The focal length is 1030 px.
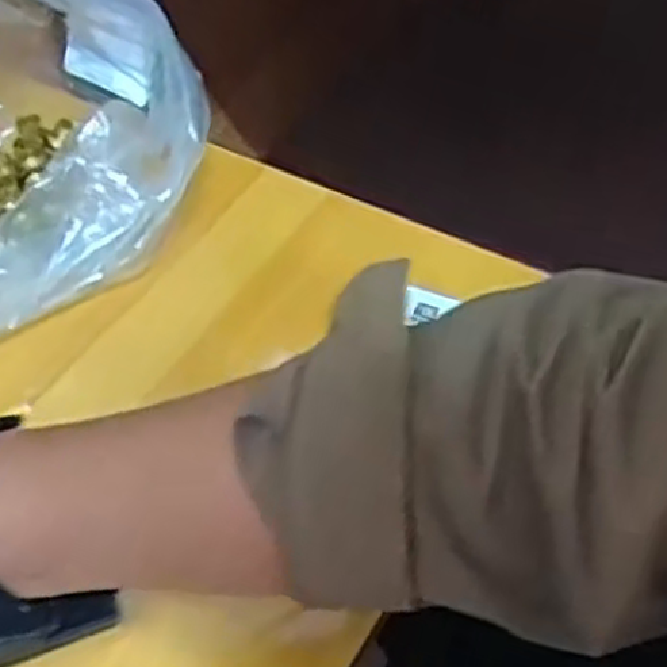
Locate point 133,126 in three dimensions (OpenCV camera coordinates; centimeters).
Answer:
(-11.7, -12.1, 61.2)

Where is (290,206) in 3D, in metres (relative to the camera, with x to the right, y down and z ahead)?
(-0.026, -0.079, 0.646)

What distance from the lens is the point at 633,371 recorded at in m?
0.276

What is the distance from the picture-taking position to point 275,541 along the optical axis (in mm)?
334

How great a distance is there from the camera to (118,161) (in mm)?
571

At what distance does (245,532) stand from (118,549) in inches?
1.67

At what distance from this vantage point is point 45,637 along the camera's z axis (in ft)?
1.242

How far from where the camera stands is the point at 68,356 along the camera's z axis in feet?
1.984

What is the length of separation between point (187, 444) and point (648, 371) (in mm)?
148

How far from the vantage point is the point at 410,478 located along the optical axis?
0.326 meters

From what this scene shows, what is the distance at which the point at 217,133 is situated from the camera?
53.50 inches

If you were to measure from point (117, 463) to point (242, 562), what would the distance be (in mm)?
52

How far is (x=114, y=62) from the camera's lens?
65.2 cm

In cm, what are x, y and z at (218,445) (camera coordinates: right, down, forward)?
(-3.7, 3.7, 33.4)

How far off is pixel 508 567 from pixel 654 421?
0.086 meters

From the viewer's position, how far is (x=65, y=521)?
33.3 centimetres
